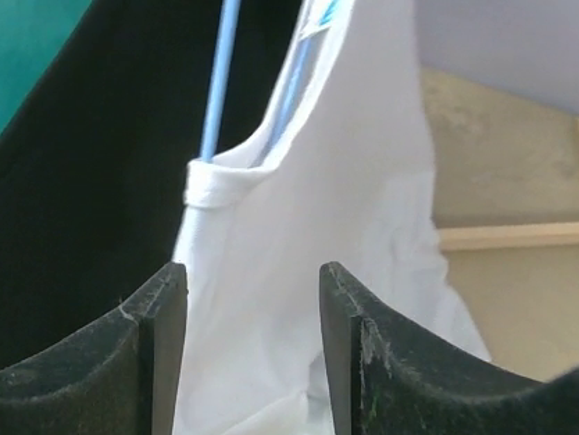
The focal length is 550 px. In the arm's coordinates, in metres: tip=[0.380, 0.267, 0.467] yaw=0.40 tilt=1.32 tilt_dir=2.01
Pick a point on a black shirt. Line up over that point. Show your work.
Black shirt: at (67, 178)
Going straight down, the gripper lands at: (335, 406)
Error right in the picture ~ -0.088 m
Error up in the picture ~ 0.061 m
Picture right, in the arm's axes = (cos(yaw), sin(yaw)) = (cos(0.40), sin(0.40)) = (0.921, 0.389)
Picture up, in the arm's axes = (-sin(yaw), cos(yaw)) = (-0.389, 0.921)
Move = error right * picture right + error up * picture up = -0.088 * (0.921, 0.389) + 0.061 * (-0.389, 0.921) = (-0.105, 0.022) m
Goal = tip + move = (0.380, 0.267) + (-0.105, 0.022) = (0.275, 0.289) m
Distance to move = sqrt((-0.105)**2 + 0.022**2) = 0.107 m
Lined up before moving (within 0.02 m)? 0.107 >= 0.02, so no
